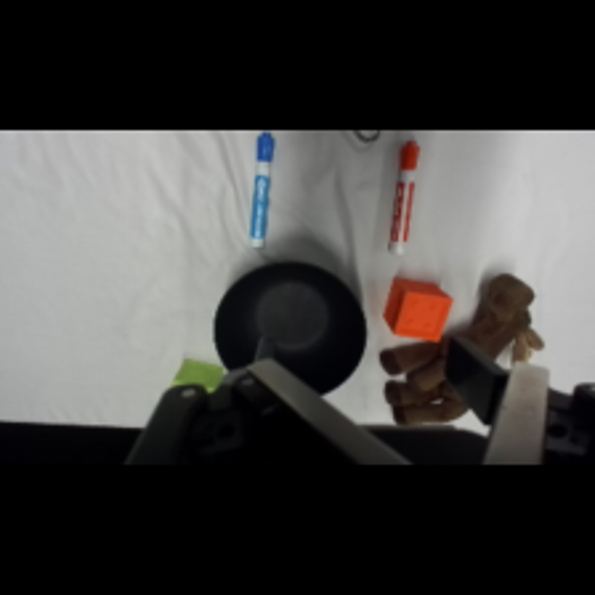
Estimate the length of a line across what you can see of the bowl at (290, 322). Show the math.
Actual size ≈ 17.5 cm
Edge pixels: (218, 305), (365, 339)
Size in pixels = sqrt((365 - 218)^2 + (339 - 305)^2) = 151 px
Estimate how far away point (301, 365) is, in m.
0.429
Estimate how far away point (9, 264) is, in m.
0.401
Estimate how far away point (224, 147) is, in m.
0.357
